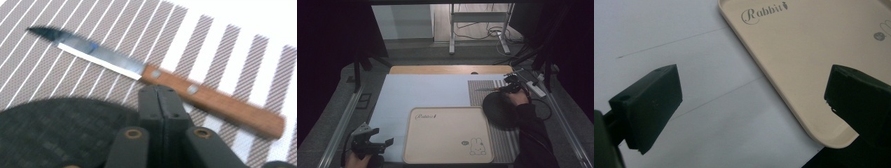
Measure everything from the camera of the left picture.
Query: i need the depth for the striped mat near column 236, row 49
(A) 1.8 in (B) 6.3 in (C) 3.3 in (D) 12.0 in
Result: B
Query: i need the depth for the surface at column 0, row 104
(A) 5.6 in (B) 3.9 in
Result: A
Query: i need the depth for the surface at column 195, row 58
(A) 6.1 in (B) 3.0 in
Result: A
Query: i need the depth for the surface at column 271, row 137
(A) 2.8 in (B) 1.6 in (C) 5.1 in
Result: C
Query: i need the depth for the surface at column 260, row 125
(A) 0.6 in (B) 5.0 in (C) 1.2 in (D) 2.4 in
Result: B
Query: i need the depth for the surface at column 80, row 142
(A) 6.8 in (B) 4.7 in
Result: B
